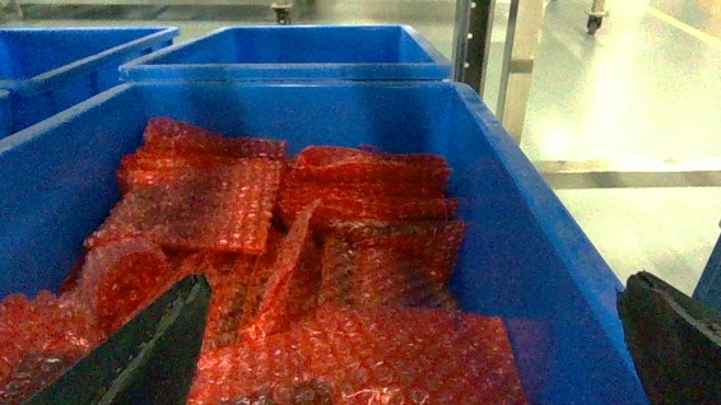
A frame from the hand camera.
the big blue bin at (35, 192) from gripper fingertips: 14 in.
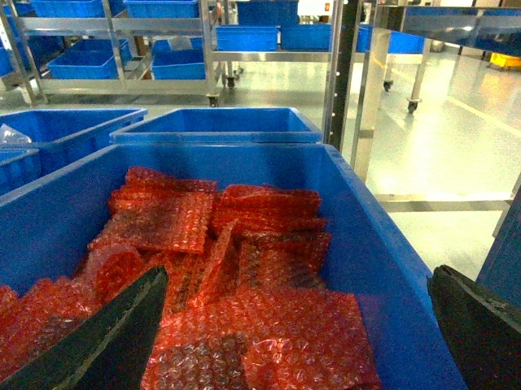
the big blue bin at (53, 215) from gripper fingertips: 13 in.
